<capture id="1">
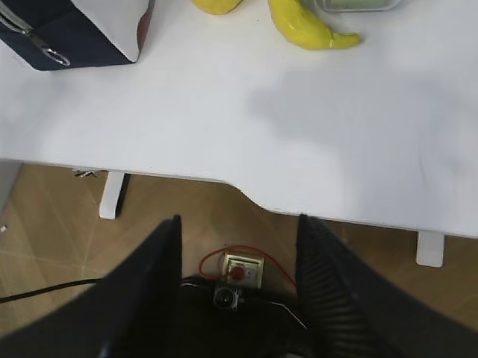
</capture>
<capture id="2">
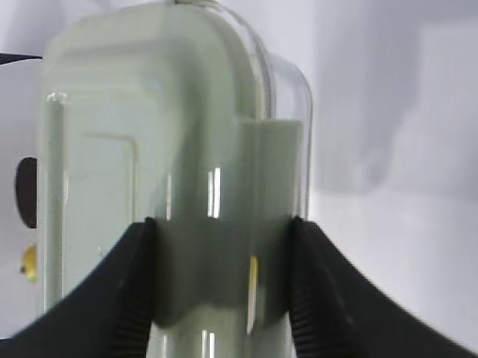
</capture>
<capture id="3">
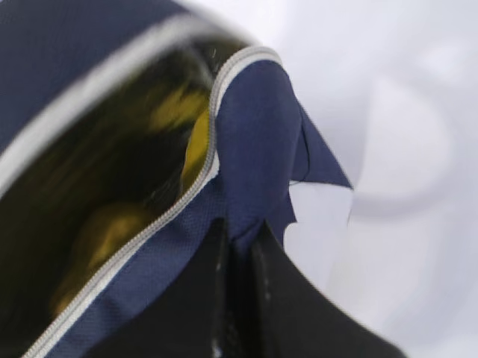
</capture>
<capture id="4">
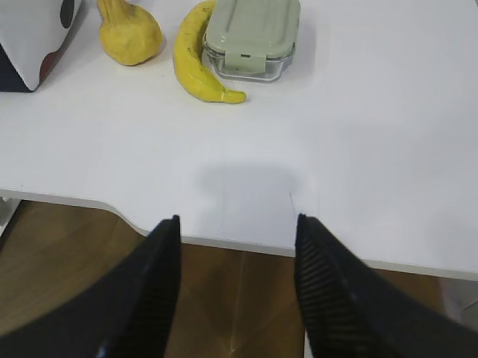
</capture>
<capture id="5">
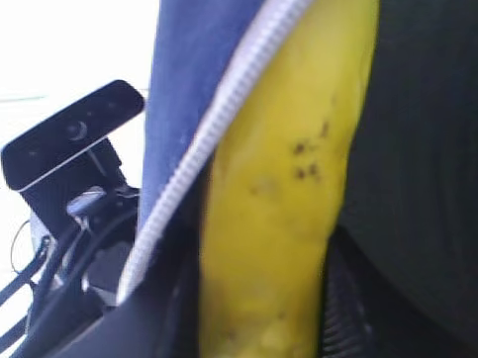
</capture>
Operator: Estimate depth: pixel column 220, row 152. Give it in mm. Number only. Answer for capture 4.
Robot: 389
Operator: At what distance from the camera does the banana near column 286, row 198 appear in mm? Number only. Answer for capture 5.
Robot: 86
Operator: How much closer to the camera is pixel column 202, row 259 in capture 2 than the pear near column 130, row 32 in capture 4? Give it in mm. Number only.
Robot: 320
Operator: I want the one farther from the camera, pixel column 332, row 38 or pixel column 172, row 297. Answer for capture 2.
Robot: pixel column 332, row 38
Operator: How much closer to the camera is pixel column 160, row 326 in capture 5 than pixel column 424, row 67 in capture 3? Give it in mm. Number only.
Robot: 258
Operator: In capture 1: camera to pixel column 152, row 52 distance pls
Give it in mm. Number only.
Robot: 432
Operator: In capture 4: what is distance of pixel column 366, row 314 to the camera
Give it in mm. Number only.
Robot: 68
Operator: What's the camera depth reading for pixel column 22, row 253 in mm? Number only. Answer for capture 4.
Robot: 1133
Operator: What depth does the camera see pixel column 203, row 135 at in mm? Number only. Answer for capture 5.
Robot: 85
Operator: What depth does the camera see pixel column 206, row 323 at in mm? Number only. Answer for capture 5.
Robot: 97
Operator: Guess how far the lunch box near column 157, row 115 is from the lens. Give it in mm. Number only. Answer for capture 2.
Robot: 113
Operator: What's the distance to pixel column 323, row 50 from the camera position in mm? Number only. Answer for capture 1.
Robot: 380
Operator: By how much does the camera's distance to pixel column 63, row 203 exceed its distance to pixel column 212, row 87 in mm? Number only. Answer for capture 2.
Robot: 48
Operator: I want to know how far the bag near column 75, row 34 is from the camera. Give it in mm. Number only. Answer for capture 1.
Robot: 388
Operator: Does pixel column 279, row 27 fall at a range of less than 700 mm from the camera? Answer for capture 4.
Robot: yes
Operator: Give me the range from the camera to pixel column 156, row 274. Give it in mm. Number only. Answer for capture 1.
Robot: 90
